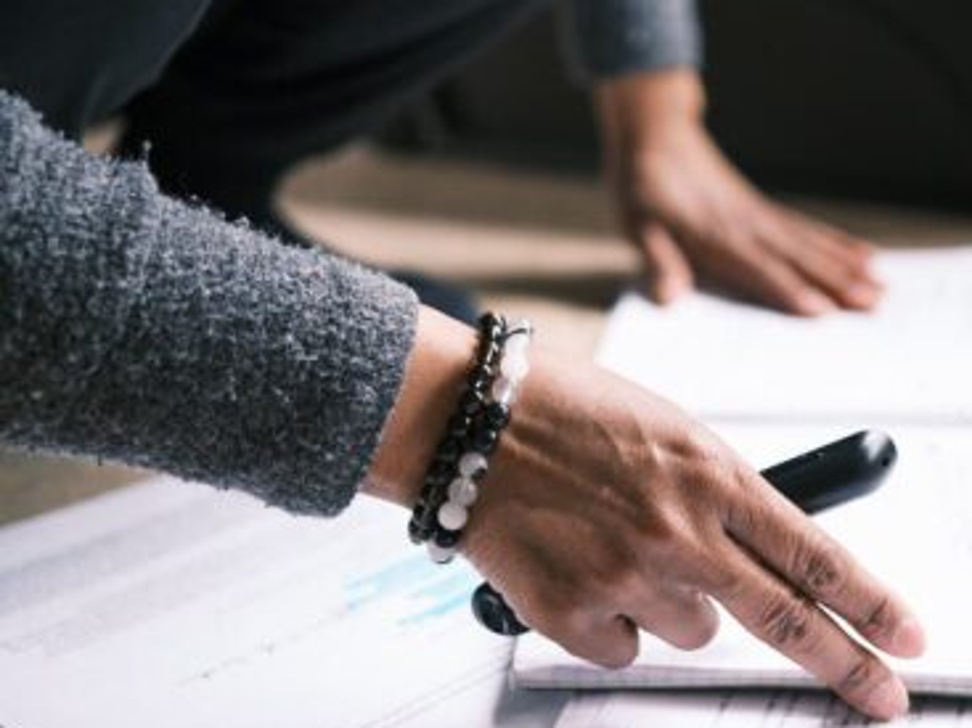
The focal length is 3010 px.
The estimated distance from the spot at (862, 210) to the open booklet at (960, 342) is 293 millimeters.
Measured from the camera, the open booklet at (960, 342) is 1260 millimeters away.
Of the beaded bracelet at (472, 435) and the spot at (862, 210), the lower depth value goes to the beaded bracelet at (472, 435).
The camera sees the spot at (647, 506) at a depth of 951 millimeters.
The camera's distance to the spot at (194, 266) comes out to 929 millimeters.
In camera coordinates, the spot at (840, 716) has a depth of 989 millimeters.
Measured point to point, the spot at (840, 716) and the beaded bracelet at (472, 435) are 156 millimeters apart.
